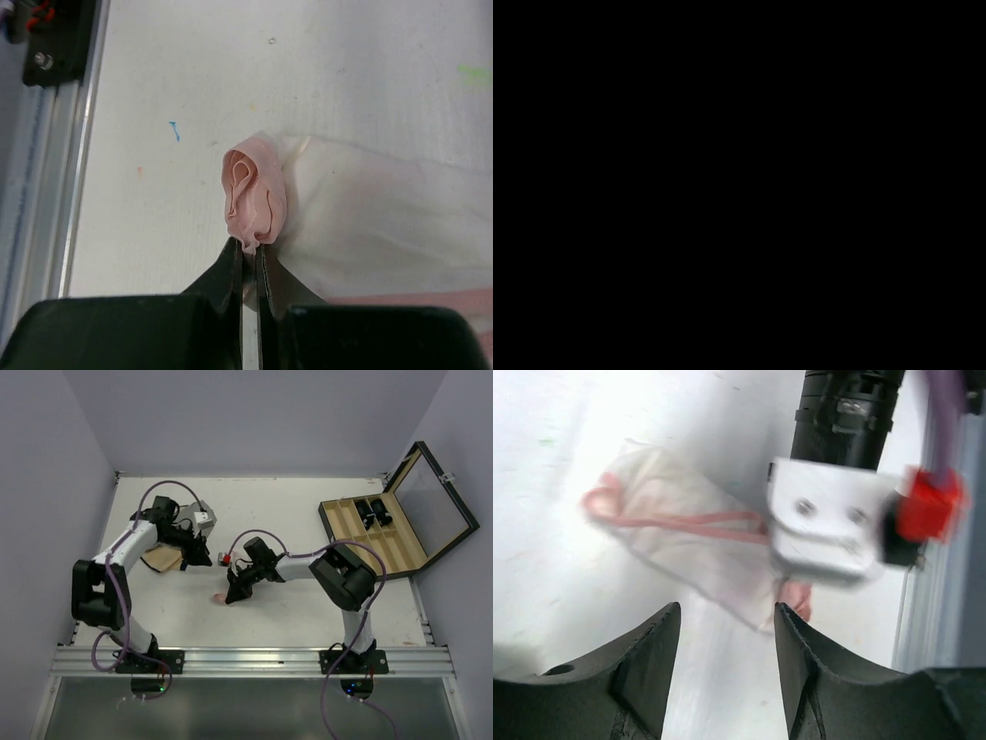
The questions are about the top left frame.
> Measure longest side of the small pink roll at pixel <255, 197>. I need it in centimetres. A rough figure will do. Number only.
5
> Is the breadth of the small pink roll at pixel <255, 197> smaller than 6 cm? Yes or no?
Yes
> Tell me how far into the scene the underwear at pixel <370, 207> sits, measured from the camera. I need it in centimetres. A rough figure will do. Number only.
14
